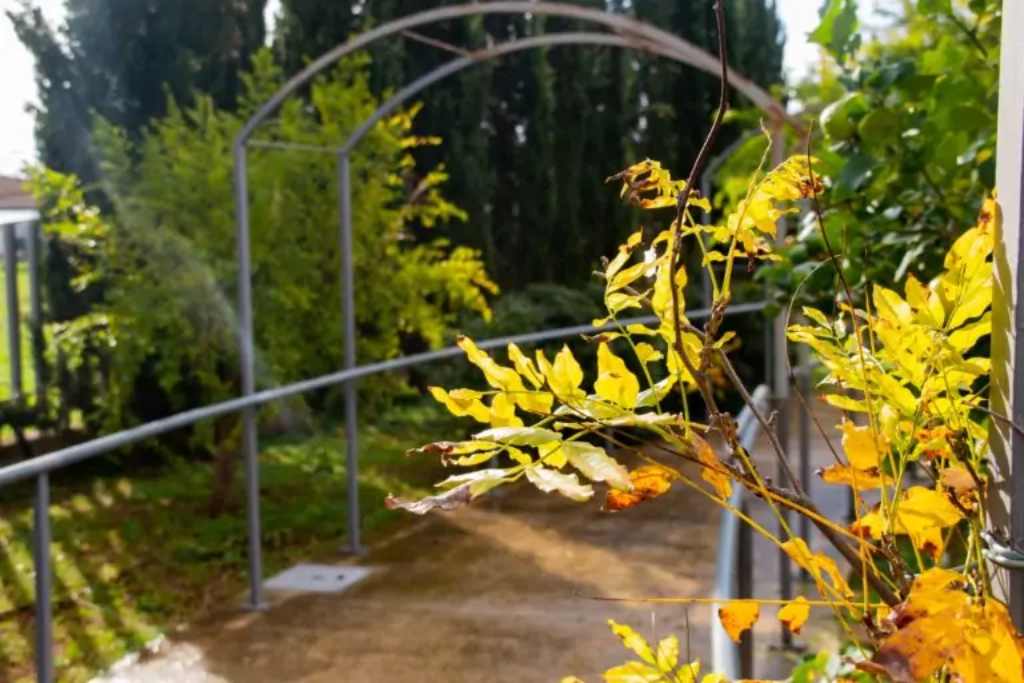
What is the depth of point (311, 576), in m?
4.375
